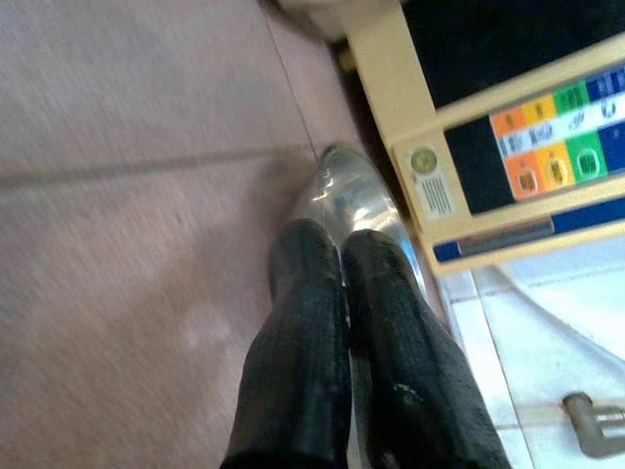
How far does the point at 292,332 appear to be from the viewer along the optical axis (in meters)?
0.060

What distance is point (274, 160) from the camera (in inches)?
7.51

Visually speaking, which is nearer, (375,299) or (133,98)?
(375,299)

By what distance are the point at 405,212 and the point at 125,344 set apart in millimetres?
277

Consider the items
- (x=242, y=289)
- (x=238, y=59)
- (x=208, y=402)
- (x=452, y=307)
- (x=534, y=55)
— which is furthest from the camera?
(x=452, y=307)

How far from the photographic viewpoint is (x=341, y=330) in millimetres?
63

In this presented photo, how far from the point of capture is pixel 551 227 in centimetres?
28.7

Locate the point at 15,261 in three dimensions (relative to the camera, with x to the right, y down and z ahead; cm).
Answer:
(-6.3, 0.6, 8.2)

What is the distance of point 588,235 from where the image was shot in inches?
11.11

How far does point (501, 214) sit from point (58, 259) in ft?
0.941

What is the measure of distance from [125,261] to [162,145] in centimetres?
4.3

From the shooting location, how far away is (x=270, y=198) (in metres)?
0.177

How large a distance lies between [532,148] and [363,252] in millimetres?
241

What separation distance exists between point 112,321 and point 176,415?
31 millimetres

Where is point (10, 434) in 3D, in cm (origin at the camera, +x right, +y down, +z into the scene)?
(-5.7, 3.8, 7.3)

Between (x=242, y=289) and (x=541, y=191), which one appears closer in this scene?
(x=242, y=289)

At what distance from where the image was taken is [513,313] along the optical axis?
0.480 m

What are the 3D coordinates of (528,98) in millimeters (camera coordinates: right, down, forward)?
(144, -92, 262)

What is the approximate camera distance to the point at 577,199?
0.899ft

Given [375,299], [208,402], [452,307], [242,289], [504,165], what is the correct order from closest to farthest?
[375,299]
[208,402]
[242,289]
[504,165]
[452,307]

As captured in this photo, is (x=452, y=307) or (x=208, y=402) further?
(x=452, y=307)

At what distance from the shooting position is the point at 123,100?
4.64 inches

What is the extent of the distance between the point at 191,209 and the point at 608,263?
476 millimetres
